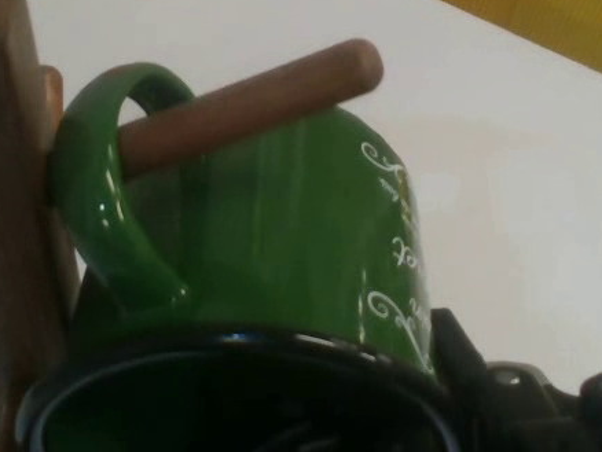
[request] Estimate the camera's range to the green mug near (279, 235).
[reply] 14.7 centimetres
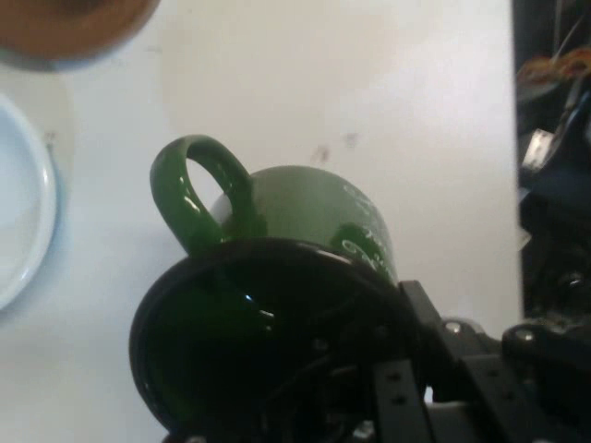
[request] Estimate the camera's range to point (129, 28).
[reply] 35.9 centimetres
